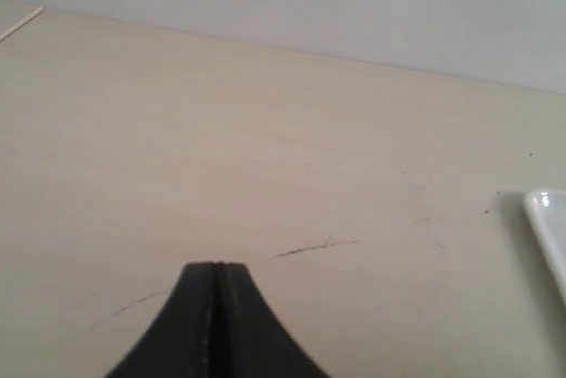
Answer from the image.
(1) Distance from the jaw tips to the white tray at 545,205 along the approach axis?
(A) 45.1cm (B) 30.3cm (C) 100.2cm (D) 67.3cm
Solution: B
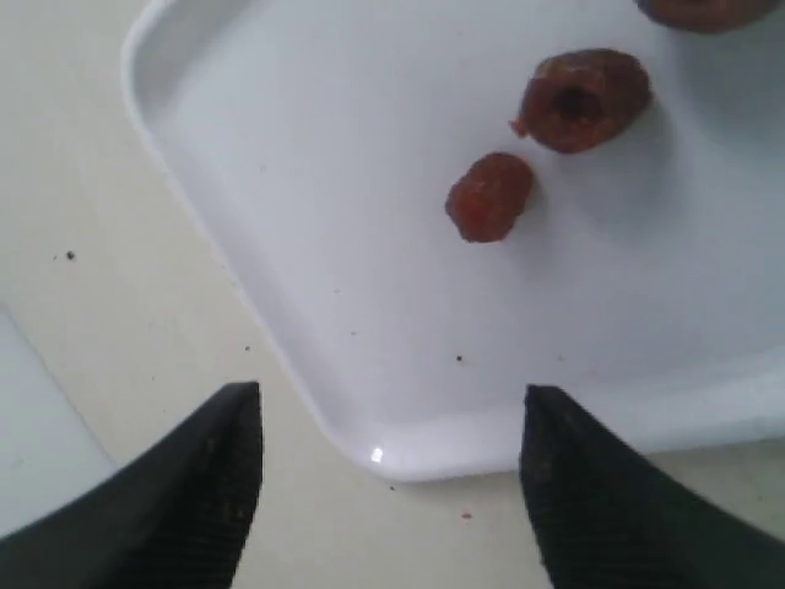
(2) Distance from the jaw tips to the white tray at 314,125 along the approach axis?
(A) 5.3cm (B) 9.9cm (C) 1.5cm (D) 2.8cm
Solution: B
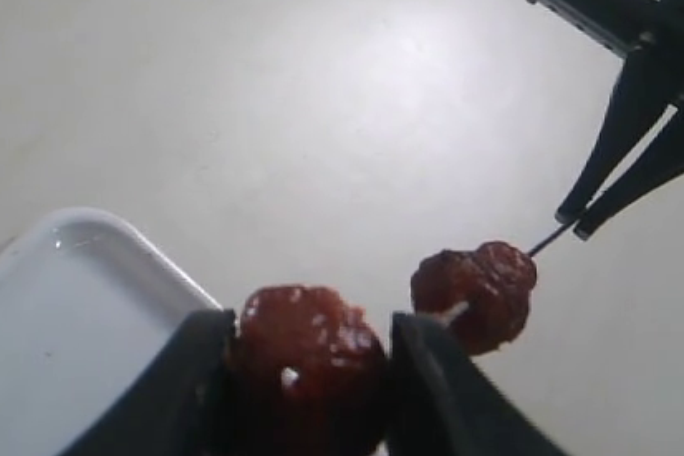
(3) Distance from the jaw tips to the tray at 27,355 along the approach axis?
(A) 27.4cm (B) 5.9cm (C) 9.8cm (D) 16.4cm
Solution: D
